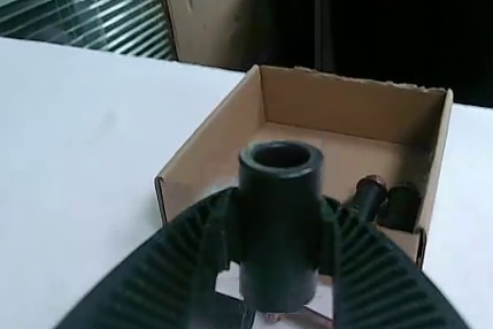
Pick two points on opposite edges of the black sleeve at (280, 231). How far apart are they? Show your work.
Physical size ≈ 4.7 cm
Opposite edges: (280, 140), (280, 313)
Apparent size = 313 − 140 = 173 px
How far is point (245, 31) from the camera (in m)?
1.45
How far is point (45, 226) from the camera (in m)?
0.34
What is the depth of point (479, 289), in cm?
28.6
